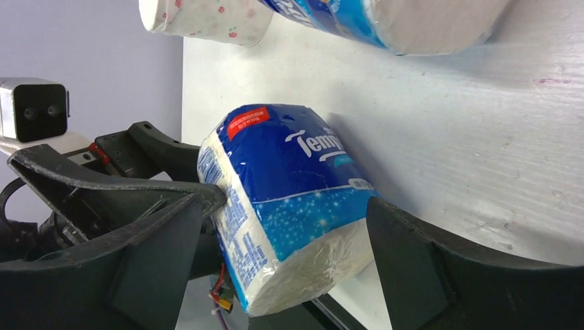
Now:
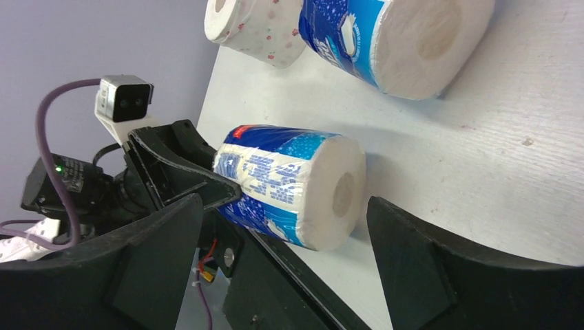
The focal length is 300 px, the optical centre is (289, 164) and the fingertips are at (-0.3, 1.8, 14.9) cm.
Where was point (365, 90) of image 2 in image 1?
[363, 53]
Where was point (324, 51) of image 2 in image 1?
[287, 7]
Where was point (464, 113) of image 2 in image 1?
[539, 57]
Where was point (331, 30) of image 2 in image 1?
out of view
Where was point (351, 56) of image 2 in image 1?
[328, 2]
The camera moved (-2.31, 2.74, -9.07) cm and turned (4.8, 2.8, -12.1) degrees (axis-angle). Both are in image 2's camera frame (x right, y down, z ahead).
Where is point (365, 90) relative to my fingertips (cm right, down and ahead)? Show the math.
In image 1: (363, 53)
Lens distortion: small
Without the rotation = (363, 53) rotated by (-4.8, -2.8, 12.1) degrees = (364, 97)
Parallax in y = 97 - 90 = 7 px, too small to triangulate
Depth by eye: about 31.9 cm
Right of the camera = (x - centre x) * depth / focal length = (365 - 289) * 31.9 / 300 = 8.1 cm
Down from the camera = (y - centre y) * depth / focal length = (90 - 164) * 31.9 / 300 = -7.9 cm
From the fingertips = (right, down, depth) - fingertips = (8.1, -7.9, 31.9) - (-0.3, 1.8, 14.9) = (8.4, -9.7, 17.0) cm
Is that point where the fingertips would close? no
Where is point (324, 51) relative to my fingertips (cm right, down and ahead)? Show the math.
In image 1: (287, 7)
Lens distortion: small
Without the rotation = (287, 7) rotated by (-4.8, -2.8, 12.1) degrees = (302, 39)
Parallax in x = 302 - 324 = -22 px
Pixels from centre = 302 - 289 = 13 px
Depth = (focal length * move right - pixels from centre * move ahead) / parallax = (300 * (-2.31) - 13 * (-9.07)) / (-22) = (-693 - (-117.91)) / (-22) = -575.09 / (-22) = 26.1 cm
Right of the camera = (x - centre x) * depth / focal length = (324 - 289) * 26.1 / 300 = 3.0 cm
Down from the camera = (y - centre y) * depth / focal length = (51 - 164) * 26.1 / 300 = -9.8 cm
From the fingertips = (right, down, depth) - fingertips = (3.0, -9.8, 26.1) - (-0.3, 1.8, 14.9) = (3.3, -11.6, 11.2) cm
Is that point where the fingertips would close? no
